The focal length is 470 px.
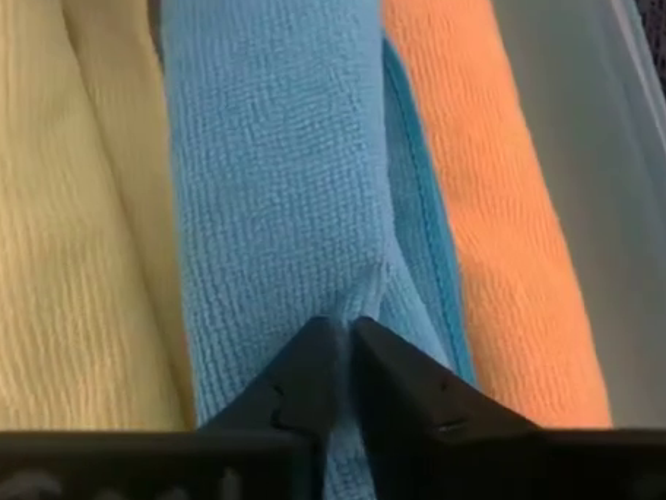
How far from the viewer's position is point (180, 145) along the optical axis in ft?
0.34

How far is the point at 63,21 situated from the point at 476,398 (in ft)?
0.42

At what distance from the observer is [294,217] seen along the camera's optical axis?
0.10 metres

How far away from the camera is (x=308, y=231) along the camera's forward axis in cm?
10.4

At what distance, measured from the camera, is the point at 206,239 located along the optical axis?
101mm

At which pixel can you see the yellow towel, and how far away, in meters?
(15, 206), 0.096 meters

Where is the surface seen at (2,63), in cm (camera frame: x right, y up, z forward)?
(-7.4, 4.2, 10.0)

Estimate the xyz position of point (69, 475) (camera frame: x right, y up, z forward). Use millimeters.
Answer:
(-20, -17, 34)

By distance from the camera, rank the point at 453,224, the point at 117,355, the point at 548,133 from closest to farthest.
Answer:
1. the point at 117,355
2. the point at 453,224
3. the point at 548,133

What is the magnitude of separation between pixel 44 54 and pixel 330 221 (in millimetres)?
78

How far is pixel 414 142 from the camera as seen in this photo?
12.6 centimetres

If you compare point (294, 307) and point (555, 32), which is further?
point (555, 32)

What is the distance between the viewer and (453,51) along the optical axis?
0.14 m

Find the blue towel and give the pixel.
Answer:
(263,177)

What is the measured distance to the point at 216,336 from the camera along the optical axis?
0.10 m

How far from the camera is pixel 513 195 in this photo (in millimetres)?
140

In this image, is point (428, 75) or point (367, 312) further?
point (428, 75)

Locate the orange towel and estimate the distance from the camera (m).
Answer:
[482, 177], 0.138 m

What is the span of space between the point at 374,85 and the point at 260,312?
0.06 meters

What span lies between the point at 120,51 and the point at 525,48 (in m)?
0.13
